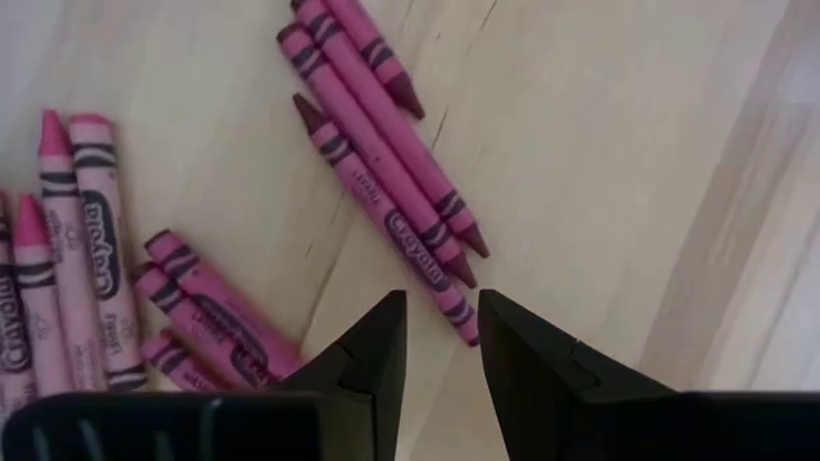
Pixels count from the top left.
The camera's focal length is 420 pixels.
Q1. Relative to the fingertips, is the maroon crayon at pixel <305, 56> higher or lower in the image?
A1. higher

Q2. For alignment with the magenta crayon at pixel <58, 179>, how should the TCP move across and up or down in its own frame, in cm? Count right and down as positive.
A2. (-10.1, -3.1)

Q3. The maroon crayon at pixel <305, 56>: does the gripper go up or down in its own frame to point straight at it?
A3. up

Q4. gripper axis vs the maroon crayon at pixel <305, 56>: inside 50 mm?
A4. no

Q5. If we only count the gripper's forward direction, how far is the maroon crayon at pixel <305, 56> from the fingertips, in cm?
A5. 2.8

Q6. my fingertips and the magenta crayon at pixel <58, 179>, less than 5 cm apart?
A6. no

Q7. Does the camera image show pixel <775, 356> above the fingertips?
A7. no

